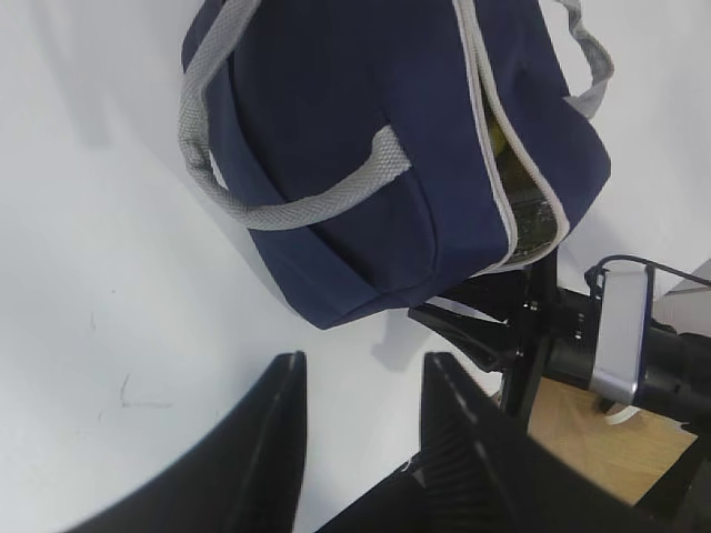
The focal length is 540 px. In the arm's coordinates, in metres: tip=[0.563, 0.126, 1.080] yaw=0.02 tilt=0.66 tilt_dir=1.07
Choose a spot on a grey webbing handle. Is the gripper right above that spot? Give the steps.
Grey webbing handle: at (389, 161)
Spot straight below the gripper: (210, 371)
Gap right in the image ≈ 0.042 m
Gap up in the image ≈ 0.089 m
Image right, in the arm's axes = (cos(yaw), sin(yaw)) = (cos(0.02), sin(0.02)) = (1.000, 0.020)
Image up, in the arm's axes = (-sin(yaw), cos(yaw)) = (-0.020, 1.000)
Move = gap right * image right + gap up * image up = 0.042 * (1.000, 0.020) + 0.089 * (-0.020, 1.000) = (0.040, 0.090) m
Goal = tip + move = (0.563, 0.126) + (0.040, 0.090) = (0.603, 0.216) m
Distance to move = sqrt(0.040^2 + 0.090^2) = 0.098 m
Lined up (within 0.02 m)? 0.098 >= 0.02, so no
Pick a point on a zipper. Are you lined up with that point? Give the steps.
Zipper: at (480, 74)
Spot straight below the gripper: (210, 371)
Gap right in the image ≈ 0.099 m
Gap up in the image ≈ 0.148 m
Image right, in the arm's axes = (cos(yaw), sin(yaw)) = (cos(0.02), sin(0.02)) = (1.000, 0.020)
Image up, in the arm's axes = (-sin(yaw), cos(yaw)) = (-0.020, 1.000)
Move = gap right * image right + gap up * image up = 0.099 * (1.000, 0.020) + 0.148 * (-0.020, 1.000) = (0.096, 0.150) m
Goal = tip + move = (0.563, 0.126) + (0.096, 0.150) = (0.659, 0.276) m
Distance to move = sqrt(0.096^2 + 0.150^2) = 0.178 m
Lined up (within 0.02 m)? 0.178 >= 0.02, so no
